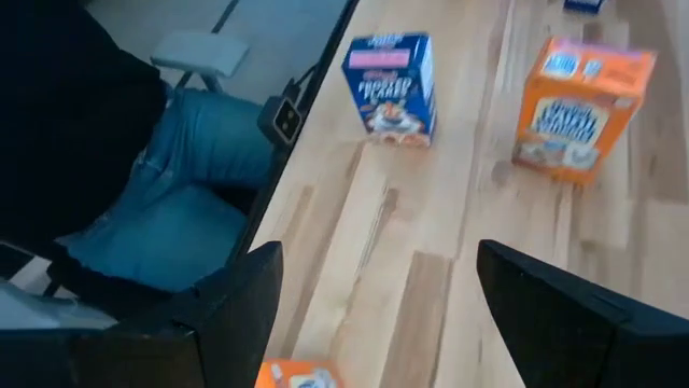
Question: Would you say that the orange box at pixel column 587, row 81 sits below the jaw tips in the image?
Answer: No.

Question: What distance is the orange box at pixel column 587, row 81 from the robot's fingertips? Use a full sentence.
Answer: The orange box at pixel column 587, row 81 is located 22.6 centimetres from the end effector's fingertips.

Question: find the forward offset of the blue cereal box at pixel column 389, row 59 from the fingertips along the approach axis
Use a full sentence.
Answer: Projected onto the approach axis, the distance from the fingertips to the blue cereal box at pixel column 389, row 59 comes to 22.9 centimetres.

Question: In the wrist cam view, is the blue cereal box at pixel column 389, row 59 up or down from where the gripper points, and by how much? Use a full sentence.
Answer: In the gripper's own frame, the blue cereal box at pixel column 389, row 59's up/down displacement from the approach line is 5.8 centimetres up.

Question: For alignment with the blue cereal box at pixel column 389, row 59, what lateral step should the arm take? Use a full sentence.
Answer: Relative to the jaws, the side-to-side position of the blue cereal box at pixel column 389, row 59 is 2.2 centimetres to the right.

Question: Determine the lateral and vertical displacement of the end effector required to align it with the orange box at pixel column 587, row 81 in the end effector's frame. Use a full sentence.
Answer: The in-plane displacement from the gripper axis to the orange box at pixel column 587, row 81 amounts to 15.4 centimetres to the right and 4.4 centimetres up.

